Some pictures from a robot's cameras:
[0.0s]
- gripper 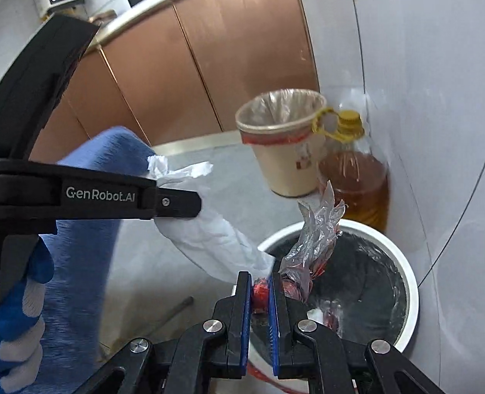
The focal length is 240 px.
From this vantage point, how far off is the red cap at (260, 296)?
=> 11.2 centimeters
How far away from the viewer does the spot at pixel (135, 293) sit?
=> 68.9 centimeters
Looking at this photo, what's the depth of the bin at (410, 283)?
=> 23.1 centimeters
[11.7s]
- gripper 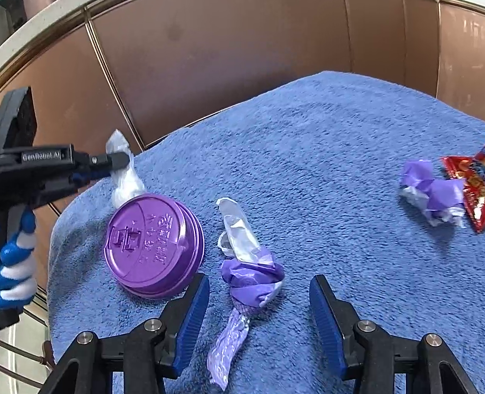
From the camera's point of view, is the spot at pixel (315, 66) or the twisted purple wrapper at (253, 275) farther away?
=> The spot at pixel (315, 66)
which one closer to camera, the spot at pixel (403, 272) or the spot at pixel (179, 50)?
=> The spot at pixel (403, 272)
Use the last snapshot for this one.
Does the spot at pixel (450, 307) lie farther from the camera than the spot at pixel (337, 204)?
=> No
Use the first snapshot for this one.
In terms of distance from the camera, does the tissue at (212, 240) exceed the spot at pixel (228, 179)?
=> No
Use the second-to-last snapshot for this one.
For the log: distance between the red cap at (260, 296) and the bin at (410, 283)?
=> 24.2 centimeters
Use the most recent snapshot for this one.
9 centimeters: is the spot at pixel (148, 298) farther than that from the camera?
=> Yes
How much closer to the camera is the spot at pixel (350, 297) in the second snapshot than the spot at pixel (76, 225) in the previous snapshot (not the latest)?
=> 10.0 centimeters
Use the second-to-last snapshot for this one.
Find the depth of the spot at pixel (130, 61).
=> 88.4 centimeters
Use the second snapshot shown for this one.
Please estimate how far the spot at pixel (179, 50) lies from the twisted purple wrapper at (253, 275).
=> 43.5 centimeters
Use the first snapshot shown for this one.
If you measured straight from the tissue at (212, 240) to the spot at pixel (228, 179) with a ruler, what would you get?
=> 81.1 centimeters
